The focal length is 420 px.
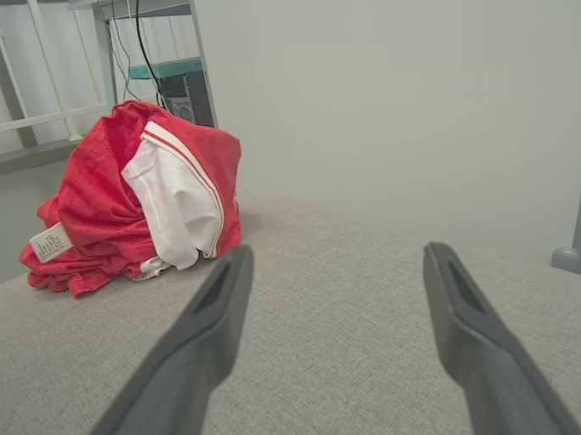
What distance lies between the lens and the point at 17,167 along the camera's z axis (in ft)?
7.477

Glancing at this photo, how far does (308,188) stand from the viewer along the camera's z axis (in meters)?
1.036

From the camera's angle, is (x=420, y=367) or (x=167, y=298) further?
(x=167, y=298)

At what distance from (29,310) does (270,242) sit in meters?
0.239

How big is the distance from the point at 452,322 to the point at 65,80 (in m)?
2.684

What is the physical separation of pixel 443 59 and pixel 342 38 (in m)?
0.221

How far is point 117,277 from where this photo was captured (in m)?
0.445

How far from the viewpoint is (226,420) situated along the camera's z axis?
25.5 centimetres

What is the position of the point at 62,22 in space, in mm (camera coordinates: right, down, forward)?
(-1169, -1005, 2259)

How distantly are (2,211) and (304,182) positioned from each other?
1454 millimetres

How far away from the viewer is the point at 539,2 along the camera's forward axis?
534 mm

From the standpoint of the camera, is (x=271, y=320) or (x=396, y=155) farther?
(x=396, y=155)

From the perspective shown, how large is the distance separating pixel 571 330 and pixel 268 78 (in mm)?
867

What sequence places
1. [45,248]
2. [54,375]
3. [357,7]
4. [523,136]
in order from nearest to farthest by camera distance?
[54,375]
[45,248]
[523,136]
[357,7]

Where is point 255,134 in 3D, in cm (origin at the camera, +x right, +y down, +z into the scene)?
(-9.1, -21.7, 111.7)

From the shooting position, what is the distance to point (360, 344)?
0.963 feet

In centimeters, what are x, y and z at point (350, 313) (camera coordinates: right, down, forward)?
(4.7, 7.6, 32.7)

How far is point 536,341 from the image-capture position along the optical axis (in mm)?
274

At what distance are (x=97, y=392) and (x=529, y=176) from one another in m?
0.628

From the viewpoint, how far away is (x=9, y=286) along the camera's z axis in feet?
1.596

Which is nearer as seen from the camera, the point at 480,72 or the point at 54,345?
the point at 54,345

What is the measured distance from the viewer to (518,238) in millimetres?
670

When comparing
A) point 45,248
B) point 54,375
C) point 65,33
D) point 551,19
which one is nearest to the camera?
point 54,375
